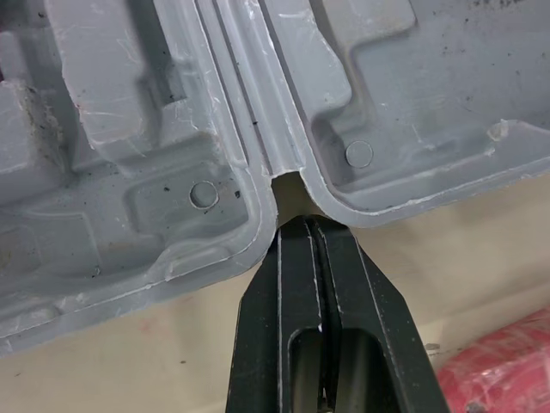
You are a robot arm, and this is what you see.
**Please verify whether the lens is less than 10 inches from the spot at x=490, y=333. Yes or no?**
yes

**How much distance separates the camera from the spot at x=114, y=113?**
about 3.5 inches

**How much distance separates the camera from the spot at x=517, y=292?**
about 4.8 inches

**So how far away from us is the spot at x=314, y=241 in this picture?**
about 3.0 inches

